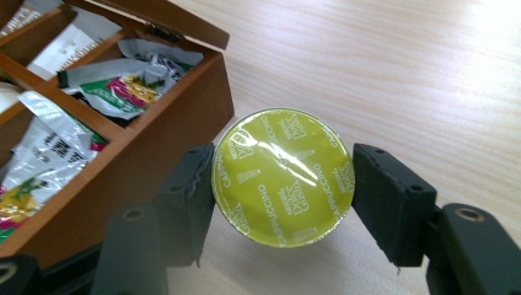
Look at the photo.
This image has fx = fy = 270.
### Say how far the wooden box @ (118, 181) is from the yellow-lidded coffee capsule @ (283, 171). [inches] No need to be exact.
About 3 in.

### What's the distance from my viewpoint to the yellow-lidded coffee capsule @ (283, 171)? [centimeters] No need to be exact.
It's roughly 9 cm from the lens.

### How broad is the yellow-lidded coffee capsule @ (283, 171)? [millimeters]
Somewhere near 47 mm.

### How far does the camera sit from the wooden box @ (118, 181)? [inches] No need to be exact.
Roughly 5 in from the viewpoint.

